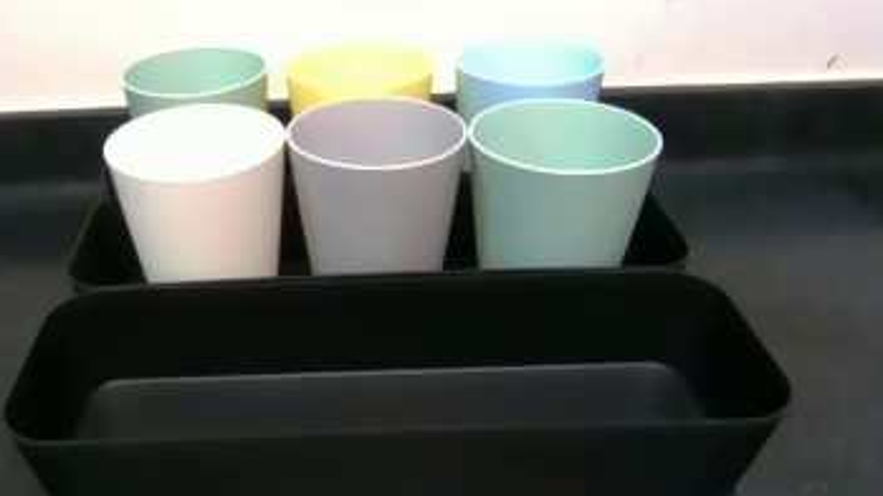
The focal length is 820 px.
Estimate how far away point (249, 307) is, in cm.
34.8
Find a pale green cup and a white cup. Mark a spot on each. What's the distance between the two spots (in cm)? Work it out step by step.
Pale green cup: at (570, 150), depth ≈ 40.1 cm
White cup: at (198, 155), depth ≈ 39.5 cm
Gap in the image plane ≈ 18.1 cm
Depth gap = 40.1 - 39.5 = 0.6 cm
Straight-line distance = sqrt(gap in the image plane^2 + depth gap^2) = sqrt(18.1^2 + 0.6^2) = 18.1 cm
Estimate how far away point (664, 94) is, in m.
0.517
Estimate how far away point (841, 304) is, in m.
0.389
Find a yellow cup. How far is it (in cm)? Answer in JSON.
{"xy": [395, 62], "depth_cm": 49.7}
